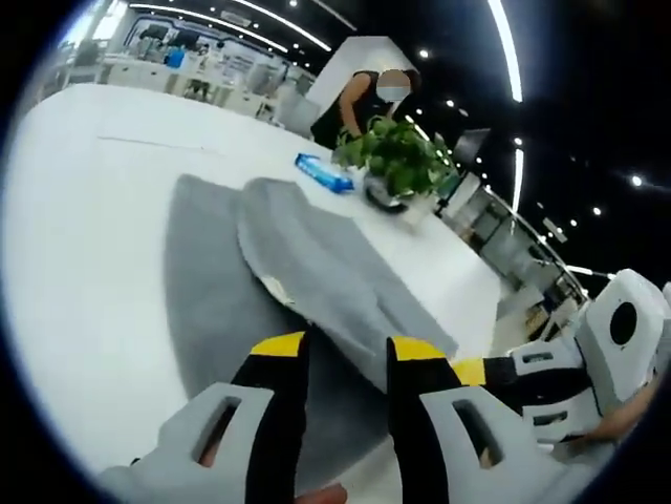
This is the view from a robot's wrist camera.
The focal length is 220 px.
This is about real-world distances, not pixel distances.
* **Distance (the point at (253, 340), the point at (532, 193)):** 5.8 m
* **the point at (445, 85) camera distance:** 3.0 m
* **3D distance between the point at (399, 62) and the point at (215, 310):** 4.2 m
* **proximity winner the point at (259, 147) vs the point at (478, 82):** The point at (259, 147)
* **the point at (532, 193)/the point at (399, 62) farther from lens:** The point at (532, 193)
* **true distance the point at (445, 85) to the point at (478, 82):** 0.7 m
